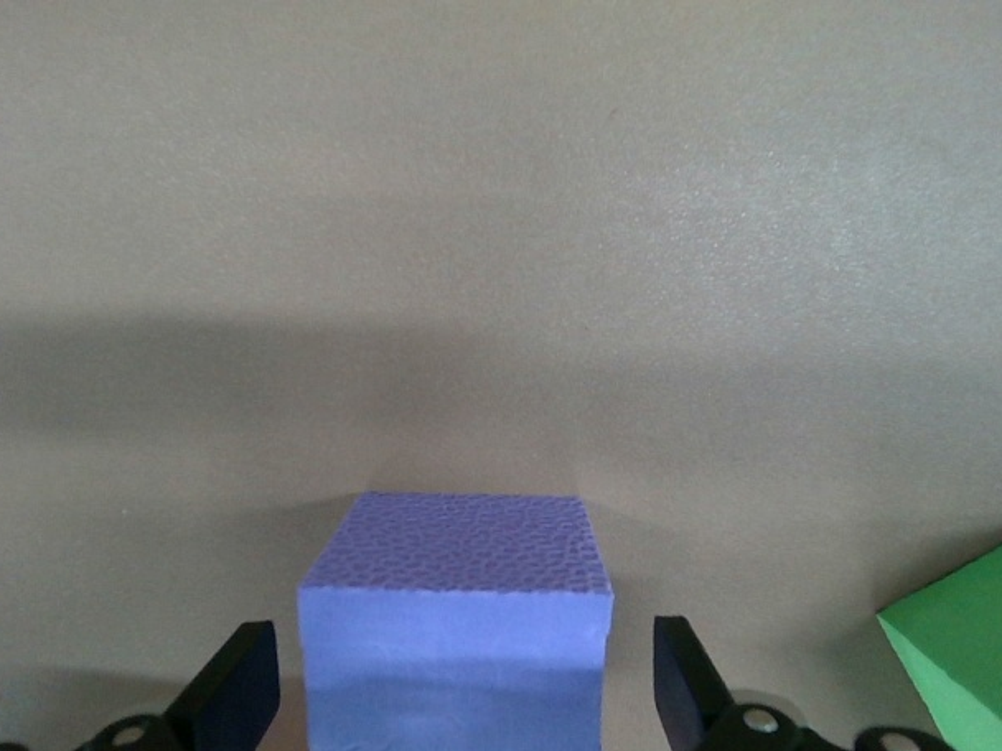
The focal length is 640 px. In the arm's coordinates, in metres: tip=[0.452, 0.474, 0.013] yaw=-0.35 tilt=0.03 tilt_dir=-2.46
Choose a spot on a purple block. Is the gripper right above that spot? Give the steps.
Purple block: at (455, 610)
Going straight down, the gripper lands at: (466, 629)
Gap right in the picture: about 0.001 m
Gap up in the picture: about 0.028 m
Picture right, in the arm's axes = (cos(yaw), sin(yaw)) = (cos(-0.35), sin(-0.35)) = (0.939, -0.343)
Picture up, in the arm's axes = (-sin(yaw), cos(yaw)) = (0.343, 0.939)
Move = gap right * picture right + gap up * picture up = 0.001 * (0.939, -0.343) + 0.028 * (0.343, 0.939) = (0.011, 0.026) m
Goal = tip + move = (0.452, 0.474) + (0.011, 0.026) = (0.463, 0.500) m
Length of the move = sqrt(0.011^2 + 0.026^2) = 0.028 m
Lined up (within 0.02 m)? 0.028 >= 0.02, so no
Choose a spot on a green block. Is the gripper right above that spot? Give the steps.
Green block: at (959, 633)
Going straight down, the gripper lands at: (466, 629)
Gap right in the picture: about 0.126 m
Gap up in the picture: about -0.001 m
Picture right, in the arm's axes = (cos(yaw), sin(yaw)) = (cos(-0.35), sin(-0.35)) = (0.939, -0.343)
Picture up, in the arm's axes = (-sin(yaw), cos(yaw)) = (0.343, 0.939)
Move = gap right * picture right + gap up * picture up = 0.126 * (0.939, -0.343) + (-0.001) * (0.343, 0.939) = (0.118, -0.044) m
Goal = tip + move = (0.452, 0.474) + (0.118, -0.044) = (0.570, 0.430) m
Length of the move = sqrt(0.118^2 + (-0.044)^2) = 0.126 m
Lined up (within 0.02 m)? 0.126 >= 0.02, so no
